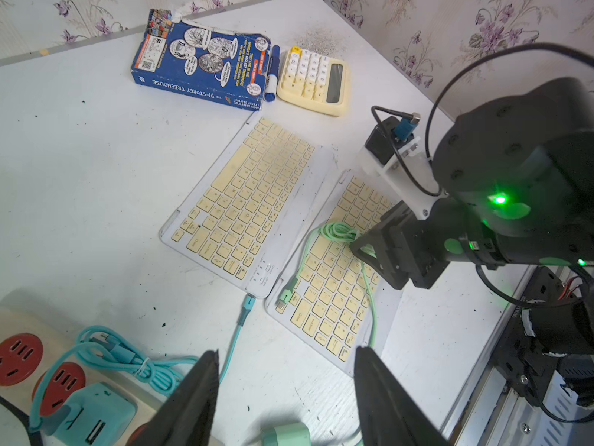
Can you measure the point at x=264, y=114 to the point at x=584, y=183? (in centimeters)
38
Is the camera more than 48 centimeters away from the point at x=29, y=238?
no
What's the depth of the point at x=264, y=114 in this frame? (in centimeters)
41
Is the point at x=330, y=419 located more distant from the camera compared to the point at x=150, y=161?
no
distance from camera to the point at x=119, y=175? (in centimeters)
32
